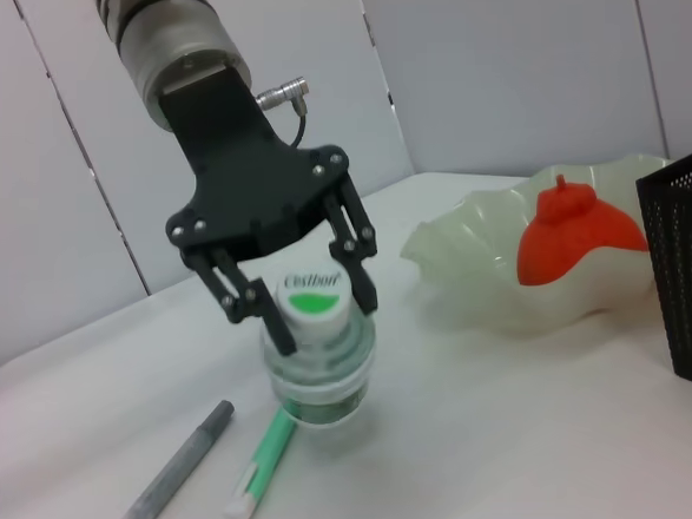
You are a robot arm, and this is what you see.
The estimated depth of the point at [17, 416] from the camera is 634 mm.
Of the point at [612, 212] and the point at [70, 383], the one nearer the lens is the point at [612, 212].
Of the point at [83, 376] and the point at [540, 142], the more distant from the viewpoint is the point at [540, 142].
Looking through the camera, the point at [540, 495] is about 330 mm away.
